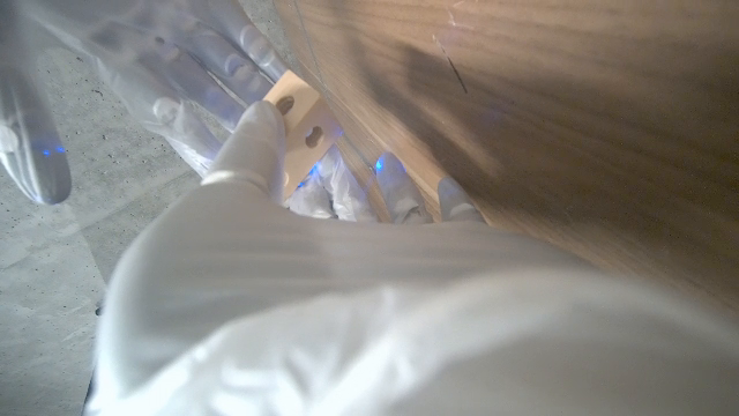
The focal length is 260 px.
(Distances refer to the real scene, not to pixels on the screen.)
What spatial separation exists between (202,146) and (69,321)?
106.2 centimetres

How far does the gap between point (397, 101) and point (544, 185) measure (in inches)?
5.69

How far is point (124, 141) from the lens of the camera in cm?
58.2

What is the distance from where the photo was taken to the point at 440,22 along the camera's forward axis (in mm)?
140

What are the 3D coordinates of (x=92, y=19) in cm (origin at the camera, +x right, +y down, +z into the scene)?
(-14.6, -9.7, 13.9)

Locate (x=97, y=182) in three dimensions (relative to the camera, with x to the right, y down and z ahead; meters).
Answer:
(-0.625, -0.071, 0.603)

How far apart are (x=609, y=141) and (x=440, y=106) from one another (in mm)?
101

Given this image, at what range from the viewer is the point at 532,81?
108 millimetres

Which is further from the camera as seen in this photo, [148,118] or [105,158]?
[105,158]

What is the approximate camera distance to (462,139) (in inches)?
6.67

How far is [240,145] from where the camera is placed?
3.40 inches

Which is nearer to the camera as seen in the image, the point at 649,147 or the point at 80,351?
the point at 649,147

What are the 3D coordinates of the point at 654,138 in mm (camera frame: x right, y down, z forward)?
(90, -22, 80)

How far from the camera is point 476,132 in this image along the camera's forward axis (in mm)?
154

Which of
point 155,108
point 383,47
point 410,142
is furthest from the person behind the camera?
point 410,142

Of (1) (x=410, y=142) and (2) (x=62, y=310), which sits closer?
(1) (x=410, y=142)

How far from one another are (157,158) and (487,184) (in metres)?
0.76

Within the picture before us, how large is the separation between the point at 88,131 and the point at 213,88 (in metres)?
0.60

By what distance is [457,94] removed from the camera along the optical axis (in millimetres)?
153

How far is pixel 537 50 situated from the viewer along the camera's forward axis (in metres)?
0.10

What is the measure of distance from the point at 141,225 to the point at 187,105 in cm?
75.5

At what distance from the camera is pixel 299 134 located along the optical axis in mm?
131

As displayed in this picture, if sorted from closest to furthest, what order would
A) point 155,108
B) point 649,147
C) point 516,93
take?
point 649,147 < point 516,93 < point 155,108
